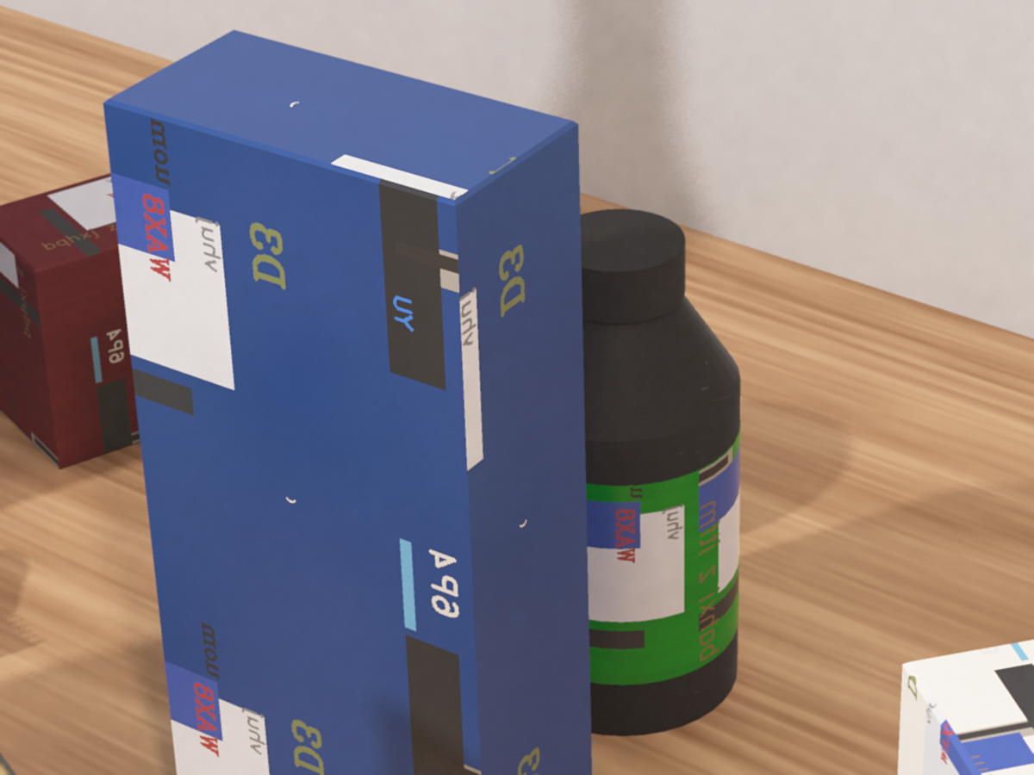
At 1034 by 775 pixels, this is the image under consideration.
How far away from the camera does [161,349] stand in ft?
1.956

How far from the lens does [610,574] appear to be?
67.9 centimetres

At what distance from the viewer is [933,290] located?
0.872 m

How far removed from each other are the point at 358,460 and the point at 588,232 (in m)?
0.114

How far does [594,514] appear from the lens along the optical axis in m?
0.671

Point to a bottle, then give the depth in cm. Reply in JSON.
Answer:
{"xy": [656, 482], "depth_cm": 66.7}

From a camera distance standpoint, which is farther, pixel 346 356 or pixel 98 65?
pixel 98 65

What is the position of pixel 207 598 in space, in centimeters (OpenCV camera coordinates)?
(-6.5, 4.4, 62.3)

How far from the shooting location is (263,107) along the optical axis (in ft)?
1.865

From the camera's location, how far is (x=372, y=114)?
56.4 centimetres

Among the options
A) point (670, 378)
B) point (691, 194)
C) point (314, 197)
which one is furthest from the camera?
point (691, 194)

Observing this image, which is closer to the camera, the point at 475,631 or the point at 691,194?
the point at 475,631

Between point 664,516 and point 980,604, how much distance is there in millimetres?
112

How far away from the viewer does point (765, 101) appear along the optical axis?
2.893 ft

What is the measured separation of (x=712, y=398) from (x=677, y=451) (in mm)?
15

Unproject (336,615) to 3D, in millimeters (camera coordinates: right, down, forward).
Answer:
(-36, 46, 601)

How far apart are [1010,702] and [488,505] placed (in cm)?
17.7

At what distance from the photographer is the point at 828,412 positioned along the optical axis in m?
0.825
